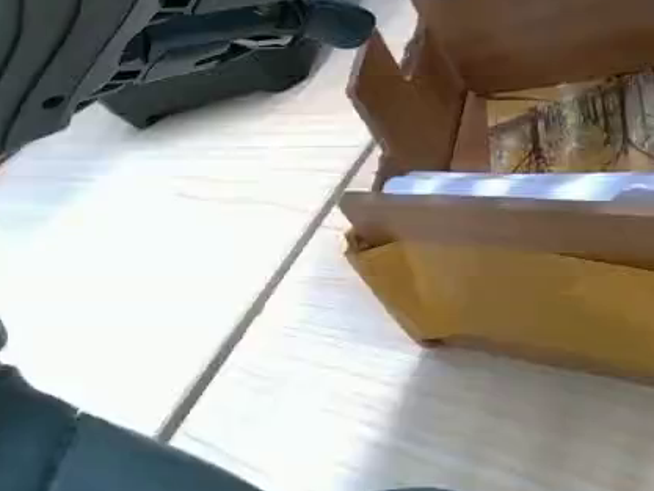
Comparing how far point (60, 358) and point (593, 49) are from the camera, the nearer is point (593, 49).
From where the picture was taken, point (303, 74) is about 41.3 centimetres away.
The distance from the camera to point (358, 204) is 17.5 centimetres.
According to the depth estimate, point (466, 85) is 21.3 centimetres from the camera.
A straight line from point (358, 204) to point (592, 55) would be 7.9 centimetres long.
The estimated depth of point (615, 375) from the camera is 17.2 centimetres.
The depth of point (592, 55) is 18.1 centimetres.
